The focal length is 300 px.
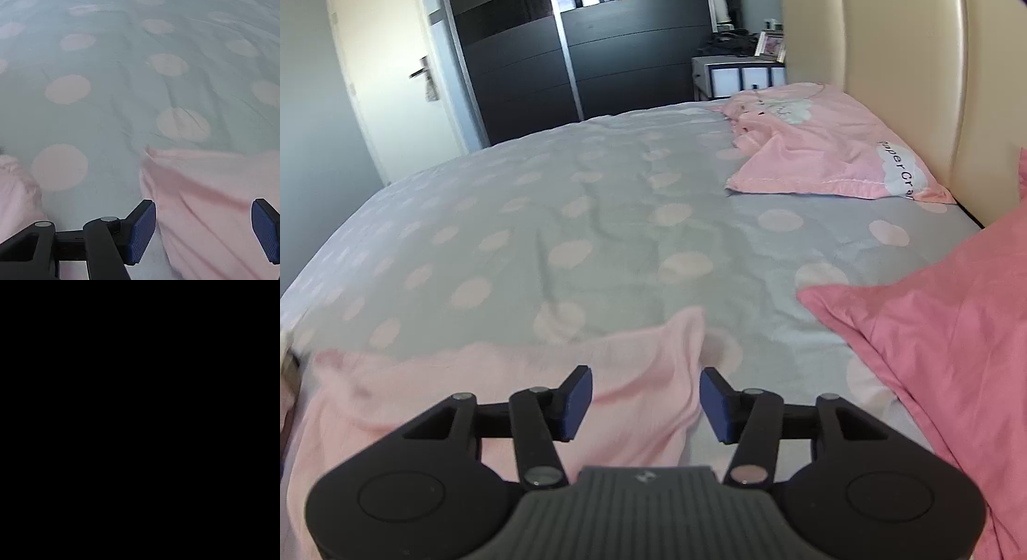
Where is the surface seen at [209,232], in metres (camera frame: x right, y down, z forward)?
(0.067, 0.093, 0.287)

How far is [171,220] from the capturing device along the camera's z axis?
30.1cm

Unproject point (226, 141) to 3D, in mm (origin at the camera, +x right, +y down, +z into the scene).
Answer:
(111, 2, 382)

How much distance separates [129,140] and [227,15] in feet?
1.503

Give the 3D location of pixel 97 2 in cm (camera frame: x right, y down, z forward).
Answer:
(-11.4, -32.6, 67.7)

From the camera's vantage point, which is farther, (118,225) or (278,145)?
(278,145)

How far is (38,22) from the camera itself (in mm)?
605

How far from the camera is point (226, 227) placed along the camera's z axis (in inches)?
11.32

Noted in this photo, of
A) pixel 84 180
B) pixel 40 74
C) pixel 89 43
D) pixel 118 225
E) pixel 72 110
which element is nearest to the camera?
pixel 118 225

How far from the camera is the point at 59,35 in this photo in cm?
56.3

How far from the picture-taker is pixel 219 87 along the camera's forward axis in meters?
0.460

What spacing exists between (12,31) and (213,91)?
0.439 meters

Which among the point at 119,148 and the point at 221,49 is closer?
the point at 119,148

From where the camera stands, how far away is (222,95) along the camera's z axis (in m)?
0.448

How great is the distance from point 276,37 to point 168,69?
29.4 centimetres

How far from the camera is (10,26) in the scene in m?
0.596

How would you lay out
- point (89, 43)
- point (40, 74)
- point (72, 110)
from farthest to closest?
point (89, 43) → point (40, 74) → point (72, 110)

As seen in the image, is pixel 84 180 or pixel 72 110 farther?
pixel 72 110

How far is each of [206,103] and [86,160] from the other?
0.628 feet

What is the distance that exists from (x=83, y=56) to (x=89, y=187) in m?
0.267

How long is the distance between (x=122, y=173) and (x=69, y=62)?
9.77 inches

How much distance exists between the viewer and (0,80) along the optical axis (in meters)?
0.463

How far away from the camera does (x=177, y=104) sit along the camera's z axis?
0.430m
